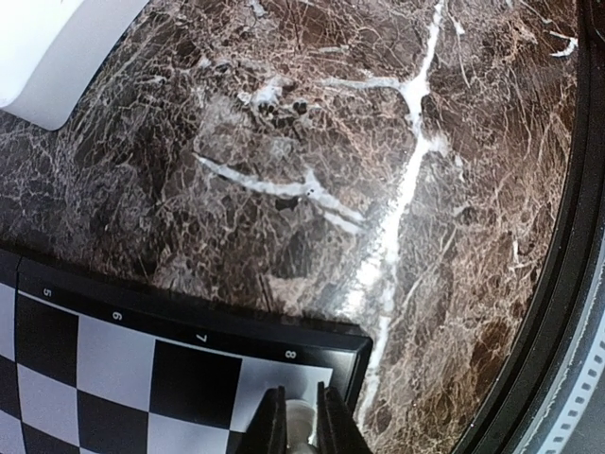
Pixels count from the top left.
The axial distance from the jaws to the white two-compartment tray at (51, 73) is 0.040 m.
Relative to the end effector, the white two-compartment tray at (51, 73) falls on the left.
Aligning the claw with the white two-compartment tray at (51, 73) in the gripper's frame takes 0.093 m to the left and 0.104 m up.
